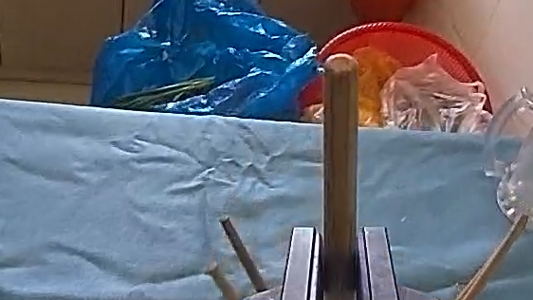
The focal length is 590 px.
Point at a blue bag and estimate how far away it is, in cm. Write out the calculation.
Position in the image: (204, 49)
Edges: (121, 33), (315, 49)
Size in pixels = sqrt((315 - 121)^2 + (49 - 33)^2) = 195 px
Physical size: about 28.4 cm
Depth = focal length * physical size / size in pixels = 590 * 28.4 / 195 = 85.9 cm
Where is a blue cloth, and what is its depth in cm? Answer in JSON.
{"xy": [51, 247], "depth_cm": 42.1}
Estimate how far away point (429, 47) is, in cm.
103.0
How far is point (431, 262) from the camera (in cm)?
51.5
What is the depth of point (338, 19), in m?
1.610
